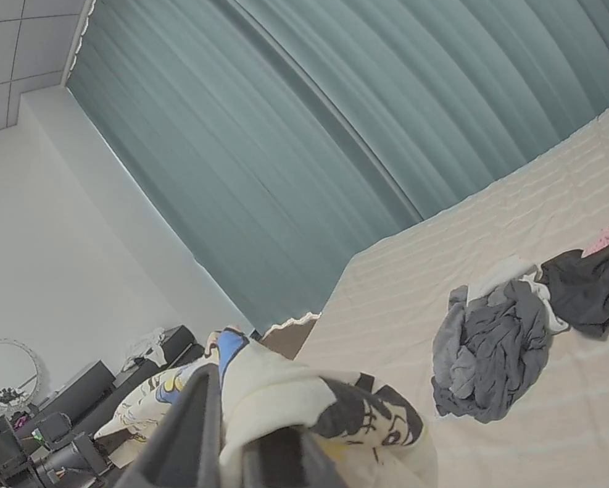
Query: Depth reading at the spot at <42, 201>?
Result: 2.01 m
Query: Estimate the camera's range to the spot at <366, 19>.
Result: 1.26 m
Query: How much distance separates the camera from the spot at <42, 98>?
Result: 1.95 m
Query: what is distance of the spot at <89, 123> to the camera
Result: 2.22 m
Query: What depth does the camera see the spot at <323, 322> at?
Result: 1.28 m
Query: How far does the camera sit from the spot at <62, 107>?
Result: 2.08 m
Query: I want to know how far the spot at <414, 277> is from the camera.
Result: 1.09 m
